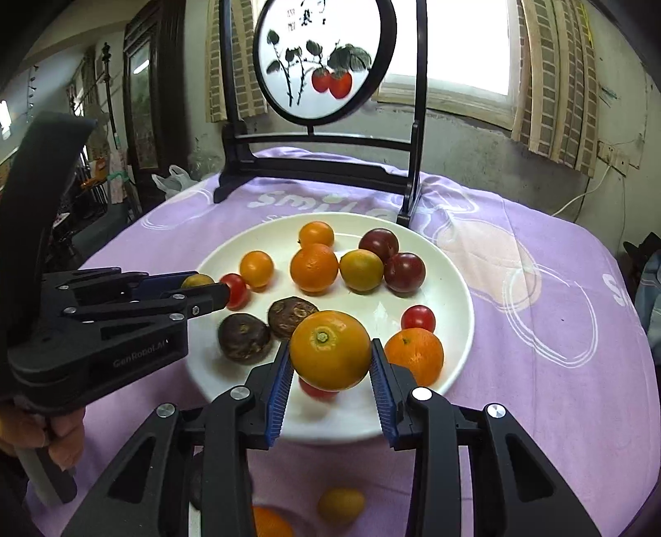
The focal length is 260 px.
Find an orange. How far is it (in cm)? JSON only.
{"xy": [329, 345], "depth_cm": 10.2}
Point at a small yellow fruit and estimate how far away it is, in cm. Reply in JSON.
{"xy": [345, 500], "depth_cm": 10.3}
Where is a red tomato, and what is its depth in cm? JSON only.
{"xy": [418, 316], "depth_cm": 18.6}
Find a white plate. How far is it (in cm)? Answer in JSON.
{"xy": [350, 418], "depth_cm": 14.8}
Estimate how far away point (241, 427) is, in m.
0.06
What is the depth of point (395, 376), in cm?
8.9
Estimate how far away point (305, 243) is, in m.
0.27
